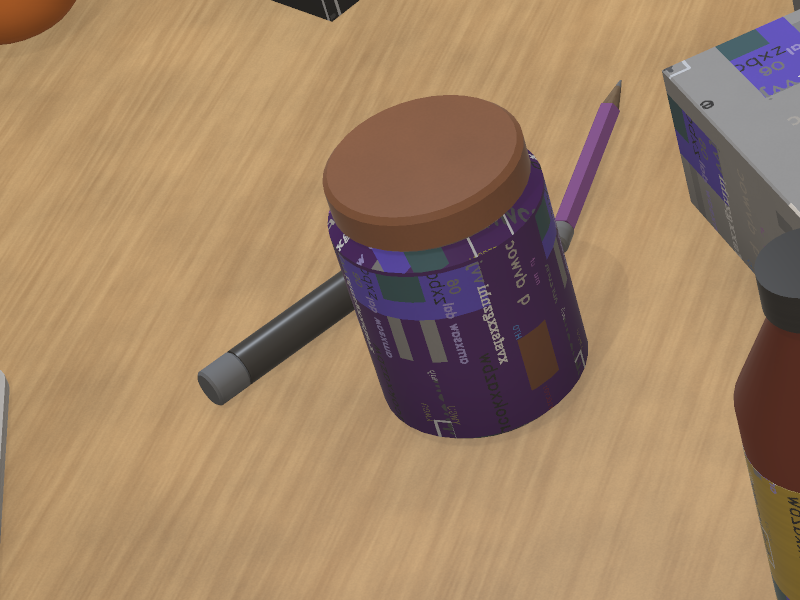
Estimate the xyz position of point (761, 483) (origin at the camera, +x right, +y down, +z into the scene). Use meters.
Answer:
(0.103, 0.052, 0.725)

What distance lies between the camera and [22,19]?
45.28 inches

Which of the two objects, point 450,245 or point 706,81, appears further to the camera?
point 706,81

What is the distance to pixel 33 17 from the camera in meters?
1.15

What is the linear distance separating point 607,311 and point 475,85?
16.7 cm

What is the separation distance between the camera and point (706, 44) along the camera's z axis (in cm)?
104.8

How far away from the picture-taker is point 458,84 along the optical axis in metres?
1.07

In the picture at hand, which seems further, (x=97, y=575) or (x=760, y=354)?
(x=97, y=575)

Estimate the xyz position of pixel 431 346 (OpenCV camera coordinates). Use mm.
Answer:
(11, 16, 867)

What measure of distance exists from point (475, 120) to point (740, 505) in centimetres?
15.8

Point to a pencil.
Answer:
[587,166]

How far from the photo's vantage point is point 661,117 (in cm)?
101.8

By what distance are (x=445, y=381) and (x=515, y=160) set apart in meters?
0.08

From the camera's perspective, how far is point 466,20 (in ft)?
3.63

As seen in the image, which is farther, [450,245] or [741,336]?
[741,336]

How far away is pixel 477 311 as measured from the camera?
2.810ft

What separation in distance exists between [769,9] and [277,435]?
29.1cm

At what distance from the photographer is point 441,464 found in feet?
2.94
